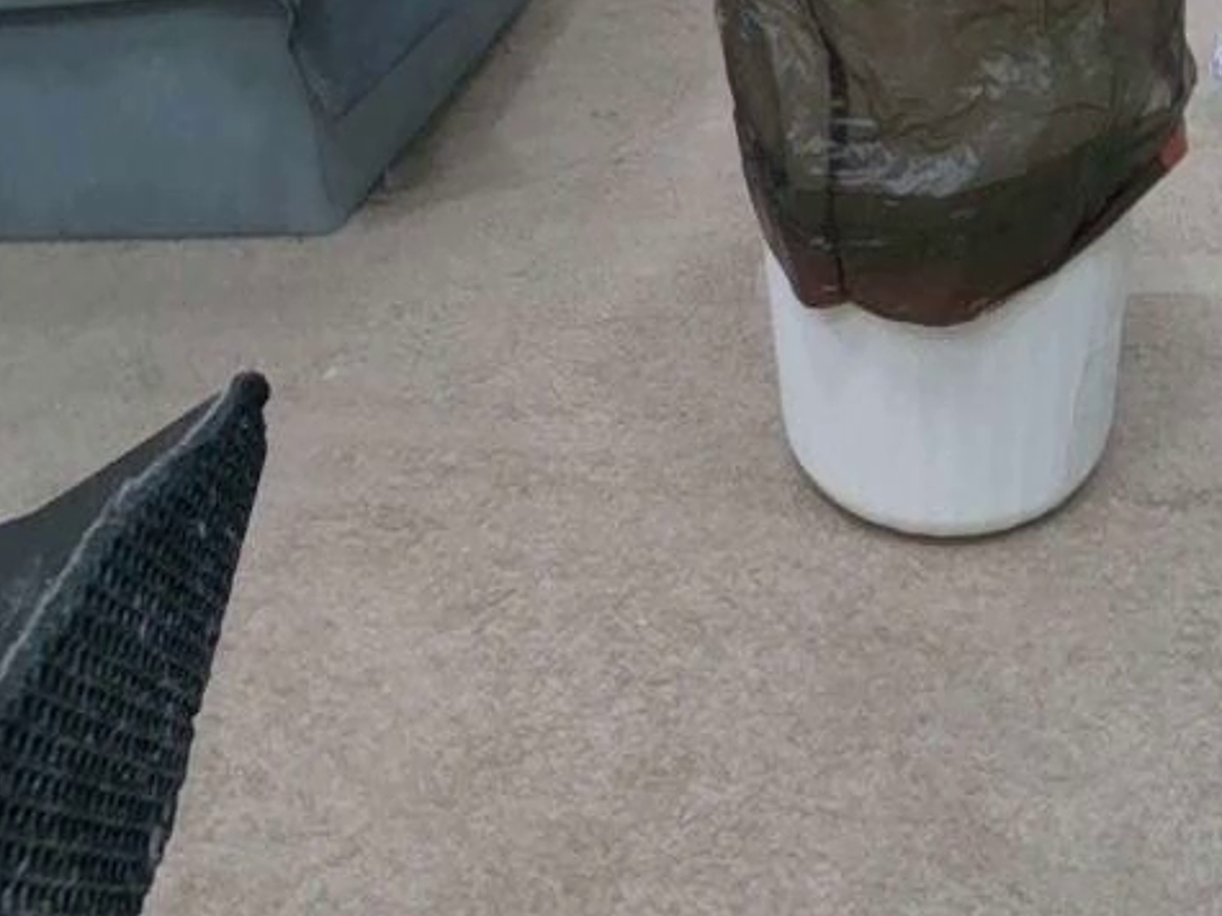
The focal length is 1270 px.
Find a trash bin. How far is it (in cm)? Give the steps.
Location: (955, 52)
Edge pixels: (746, 177), (1170, 165)
Size in the image = √((1170 - 746)² + (177 - 165)²) = 424 px
Real size ≈ 21.7 cm
Distance = focal length · real size / size in the image = 1270 · 21.7 / 424 = 65.0 cm
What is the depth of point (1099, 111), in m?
0.609
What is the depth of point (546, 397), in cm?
86.9
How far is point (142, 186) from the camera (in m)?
1.117
